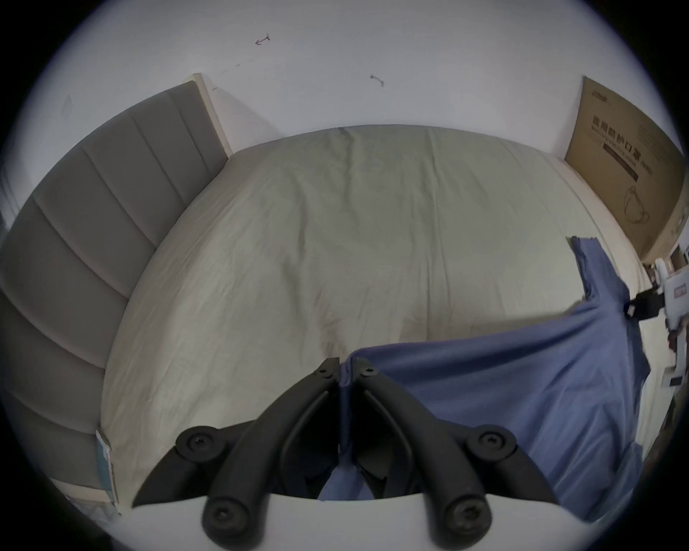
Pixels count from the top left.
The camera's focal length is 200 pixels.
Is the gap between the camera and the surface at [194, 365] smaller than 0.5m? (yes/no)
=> Yes
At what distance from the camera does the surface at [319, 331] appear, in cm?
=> 20.5cm
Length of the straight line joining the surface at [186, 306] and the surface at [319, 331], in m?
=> 0.215m
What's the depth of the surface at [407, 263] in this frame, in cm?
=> 23.8cm
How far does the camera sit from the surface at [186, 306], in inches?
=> 9.7in
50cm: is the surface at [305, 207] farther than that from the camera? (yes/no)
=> No
